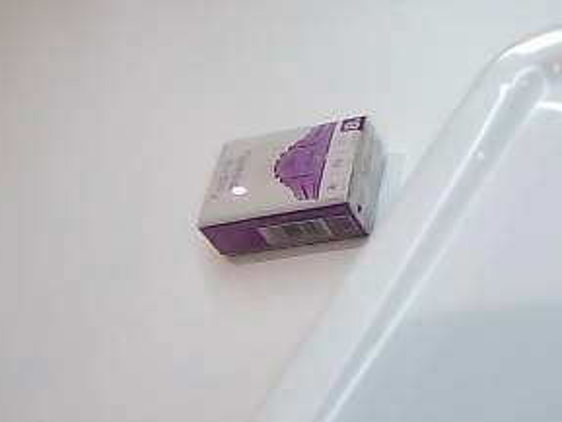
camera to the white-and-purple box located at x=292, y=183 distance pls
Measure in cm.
around 38.3cm
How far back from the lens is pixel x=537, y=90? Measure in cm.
around 38.9cm
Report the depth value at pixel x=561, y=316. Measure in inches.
around 11.9in
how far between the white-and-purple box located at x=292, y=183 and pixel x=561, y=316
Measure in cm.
around 13.3cm
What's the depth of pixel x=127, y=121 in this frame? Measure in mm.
around 541mm
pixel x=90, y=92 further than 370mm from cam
yep
